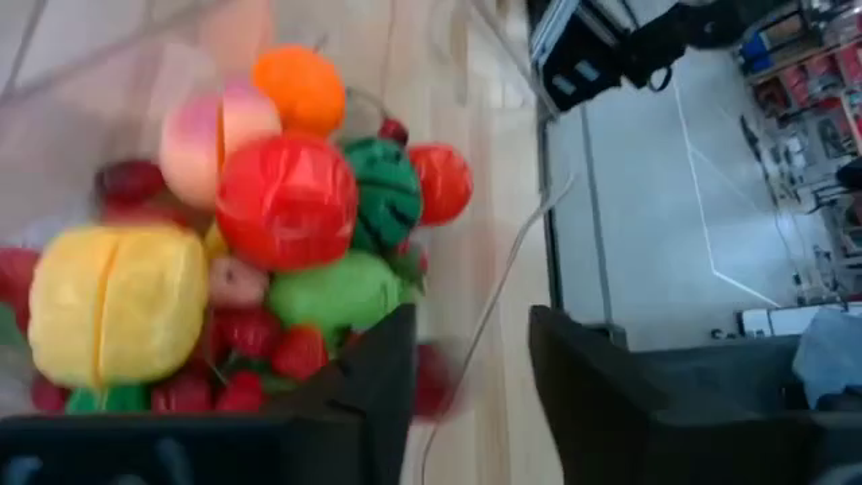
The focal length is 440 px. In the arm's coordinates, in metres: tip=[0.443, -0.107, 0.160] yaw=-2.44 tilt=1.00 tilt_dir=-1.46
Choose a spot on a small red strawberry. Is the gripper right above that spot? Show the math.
Small red strawberry: pixel (301, 356)
Spot straight below the gripper: (301, 369)
Gap right in the picture ≈ -0.001 m
Gap up in the picture ≈ 0.005 m
Picture right, in the arm's axes = (cos(yaw), sin(yaw)) = (cos(-2.44), sin(-2.44)) = (-0.764, -0.645)
Picture up, in the arm's axes = (-sin(yaw), cos(yaw)) = (0.645, -0.764)
Move = gap right × picture right + gap up × picture up = -0.001 × (-0.764, -0.645) + 0.005 × (0.645, -0.764) = (0.004, -0.003) m
Goal = tip + move = (0.443, -0.107) + (0.004, -0.003) = (0.447, -0.110) m
Length of the move = √(0.004² + (-0.003)²) = 0.005 m
Lined up (within 0.02 m)? 0.005 < 0.02, so yes
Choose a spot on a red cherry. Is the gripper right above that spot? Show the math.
Red cherry: pixel (129, 181)
Spot straight below the gripper: (301, 369)
Gap right in the picture ≈ -0.075 m
Gap up in the picture ≈ 0.071 m
Picture right, in the arm's axes = (cos(yaw), sin(yaw)) = (cos(-2.44), sin(-2.44)) = (-0.764, -0.645)
Picture up, in the arm's axes = (-sin(yaw), cos(yaw)) = (0.645, -0.764)
Move = gap right × picture right + gap up × picture up = -0.075 × (-0.764, -0.645) + 0.071 × (0.645, -0.764) = (0.103, -0.006) m
Goal = tip + move = (0.443, -0.107) + (0.103, -0.006) = (0.546, -0.113) m
Length of the move = √(0.103² + (-0.006)²) = 0.103 m
Lined up (within 0.02 m)? 0.103 ≥ 0.02, so no
